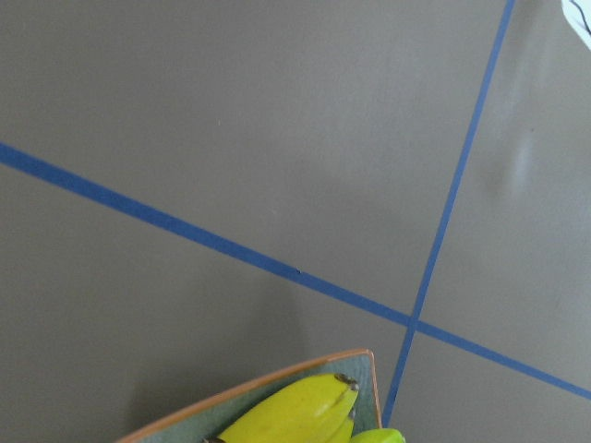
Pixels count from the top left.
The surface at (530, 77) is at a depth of 47.6 centimetres.
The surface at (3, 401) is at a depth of 24.1 centimetres.
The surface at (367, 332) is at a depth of 37.2 centimetres.
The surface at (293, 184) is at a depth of 33.0 centimetres.
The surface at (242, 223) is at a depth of 31.0 centimetres.
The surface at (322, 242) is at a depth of 34.6 centimetres.
